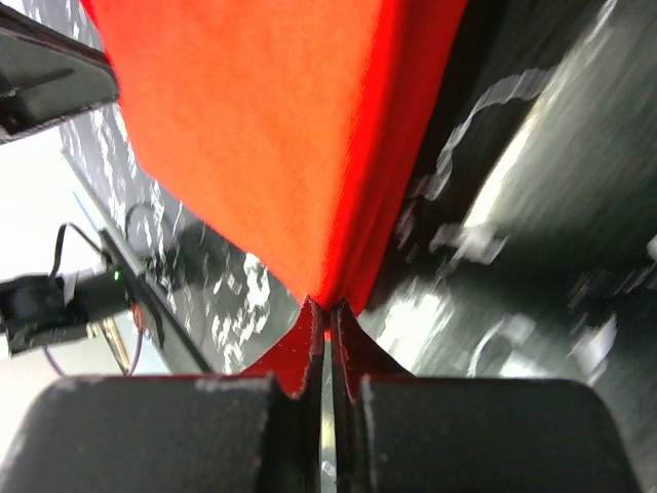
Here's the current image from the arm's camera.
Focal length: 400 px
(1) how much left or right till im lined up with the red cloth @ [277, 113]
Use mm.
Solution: left 17 millimeters
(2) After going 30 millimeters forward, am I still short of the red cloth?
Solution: yes
